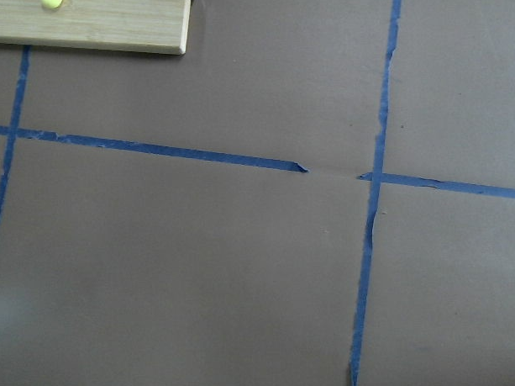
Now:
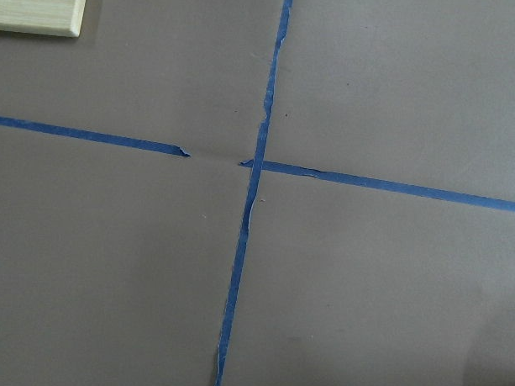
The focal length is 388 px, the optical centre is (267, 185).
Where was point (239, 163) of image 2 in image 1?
[357, 177]
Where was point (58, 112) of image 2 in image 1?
[169, 132]
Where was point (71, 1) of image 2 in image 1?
[179, 18]
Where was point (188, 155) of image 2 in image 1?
[306, 171]
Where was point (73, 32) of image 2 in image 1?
[182, 50]
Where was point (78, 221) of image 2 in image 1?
[198, 242]
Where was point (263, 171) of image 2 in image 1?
[383, 184]
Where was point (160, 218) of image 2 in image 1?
[282, 235]
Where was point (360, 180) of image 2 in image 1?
[480, 189]
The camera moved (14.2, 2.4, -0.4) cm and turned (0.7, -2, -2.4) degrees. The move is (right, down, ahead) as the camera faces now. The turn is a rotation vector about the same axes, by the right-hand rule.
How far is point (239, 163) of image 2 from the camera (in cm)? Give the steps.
Match in image 1: (357, 177)
Lens distortion: small
With the camera's turn undone = (357, 177) rotated by (-0.7, 2, 2.4) degrees = (372, 186)
Disparity in x = 372 - 239 = 133 px
Pixels from centre = 372 - 267 = 105 px
Depth = (focal length * move right - pixels from centre * move ahead) / disparity = (388 * 14.2 - 105 * (-0.4)) / 133 = (5509.6 - (-42)) / 133 = 5551.6 / 133 = 41.7 cm
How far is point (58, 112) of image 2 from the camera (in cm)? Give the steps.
Match in image 1: (169, 132)
Lens distortion: small
With the camera's turn undone = (169, 132) rotated by (-0.7, 2, 2.4) degrees = (186, 133)
Disparity in x = 186 - 58 = 128 px
Pixels from centre = 186 - 267 = -81 px
Depth = (focal length * move right - pixels from centre * move ahead) / disparity = (388 * 14.2 - (-81) * (-0.4)) / 128 = (5509.6 - 32.4) / 128 = 5477.2 / 128 = 42.8 cm
